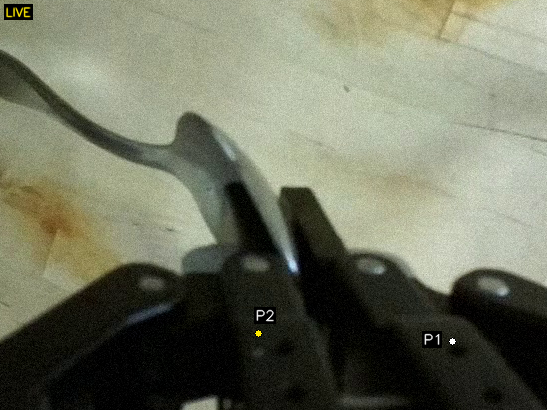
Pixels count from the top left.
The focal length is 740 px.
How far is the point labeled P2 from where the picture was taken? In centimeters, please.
10.3 cm

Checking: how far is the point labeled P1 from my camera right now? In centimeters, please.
10.6 cm

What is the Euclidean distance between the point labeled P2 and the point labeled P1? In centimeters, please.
2.6 cm

